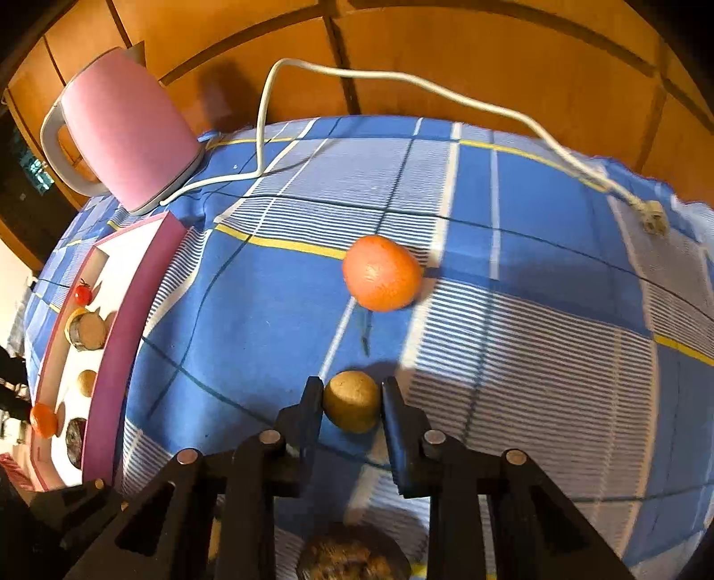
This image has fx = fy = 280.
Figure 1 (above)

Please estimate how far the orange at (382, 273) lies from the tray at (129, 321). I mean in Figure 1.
approximately 18.1 cm

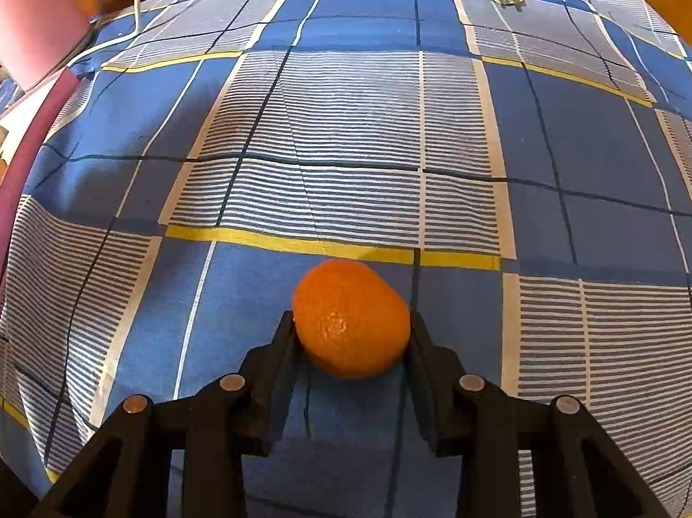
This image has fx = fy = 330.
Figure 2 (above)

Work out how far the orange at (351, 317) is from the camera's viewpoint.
approximately 9.4 cm

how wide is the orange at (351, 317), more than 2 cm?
yes

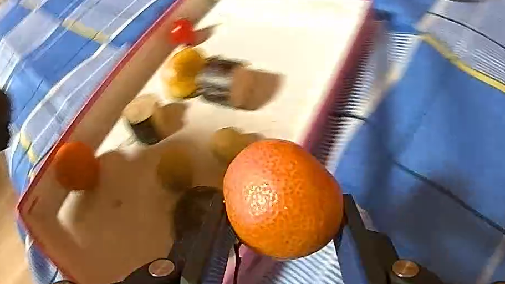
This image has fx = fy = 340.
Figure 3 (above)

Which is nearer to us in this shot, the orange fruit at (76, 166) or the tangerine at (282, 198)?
the tangerine

